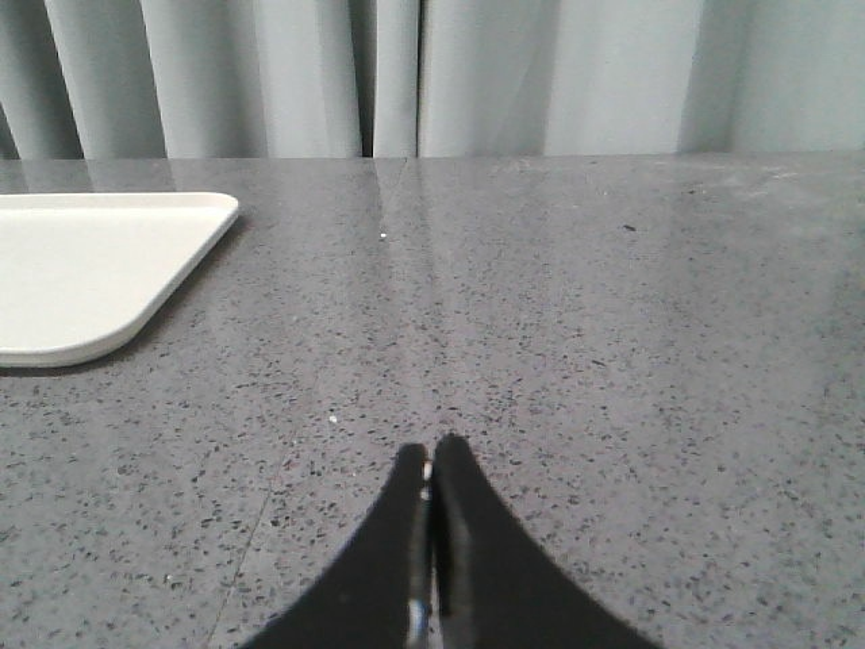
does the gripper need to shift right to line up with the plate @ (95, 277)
no
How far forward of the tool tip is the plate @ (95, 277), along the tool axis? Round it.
27 cm
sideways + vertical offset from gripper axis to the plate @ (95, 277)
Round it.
left by 19 cm, down by 5 cm
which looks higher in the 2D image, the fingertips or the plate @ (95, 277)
the plate @ (95, 277)
